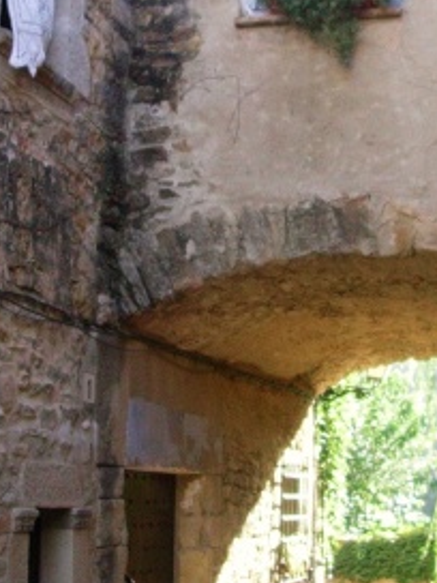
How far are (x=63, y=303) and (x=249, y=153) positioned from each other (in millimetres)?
1147

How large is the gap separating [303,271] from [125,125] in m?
1.10

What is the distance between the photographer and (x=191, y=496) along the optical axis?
696 centimetres

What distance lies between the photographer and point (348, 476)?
22851 millimetres

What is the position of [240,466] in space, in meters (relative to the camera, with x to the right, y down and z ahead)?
(0.14, 1.05, 7.74)

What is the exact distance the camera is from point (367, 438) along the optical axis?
77.3ft

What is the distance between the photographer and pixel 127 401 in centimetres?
599

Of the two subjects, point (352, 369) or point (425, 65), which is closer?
point (425, 65)

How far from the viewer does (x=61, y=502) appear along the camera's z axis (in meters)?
5.31

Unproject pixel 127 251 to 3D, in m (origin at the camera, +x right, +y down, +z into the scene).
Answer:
(-0.42, -0.18, 5.90)

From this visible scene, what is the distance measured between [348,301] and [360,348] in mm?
1704

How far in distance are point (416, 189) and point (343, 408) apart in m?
7.63

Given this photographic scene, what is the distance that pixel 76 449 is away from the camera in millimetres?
5489

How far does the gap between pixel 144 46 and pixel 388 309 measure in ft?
6.31

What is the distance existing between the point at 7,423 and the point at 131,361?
1.23 meters

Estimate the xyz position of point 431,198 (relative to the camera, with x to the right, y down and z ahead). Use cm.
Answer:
(93, -41, 559)

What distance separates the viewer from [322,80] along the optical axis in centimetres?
585

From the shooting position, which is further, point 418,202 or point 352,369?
point 352,369

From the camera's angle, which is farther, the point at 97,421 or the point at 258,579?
the point at 258,579

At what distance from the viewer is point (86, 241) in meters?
5.62

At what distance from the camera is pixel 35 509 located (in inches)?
199
